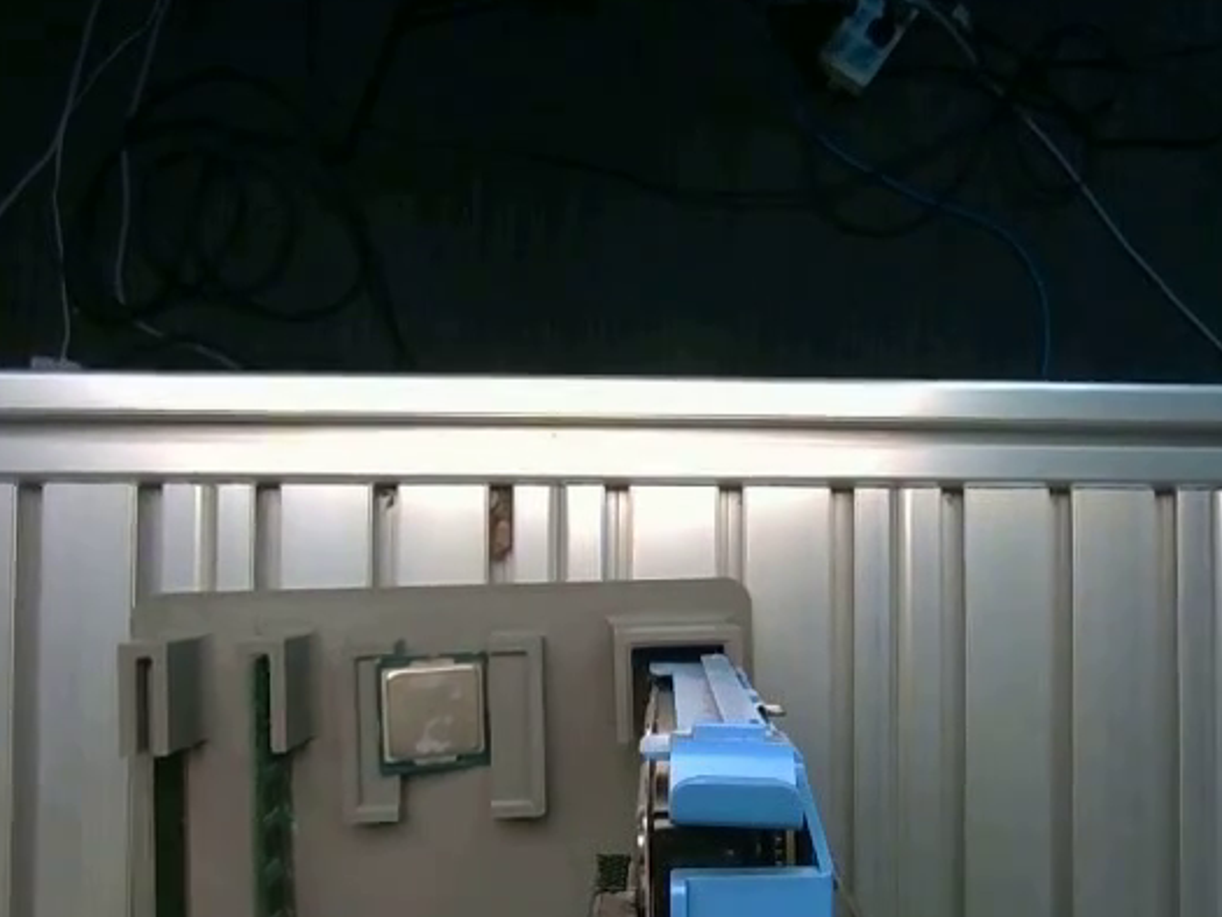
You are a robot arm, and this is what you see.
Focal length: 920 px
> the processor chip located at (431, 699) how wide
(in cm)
3.3 cm or so.
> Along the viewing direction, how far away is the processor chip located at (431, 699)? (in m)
Estimated at 0.299 m.
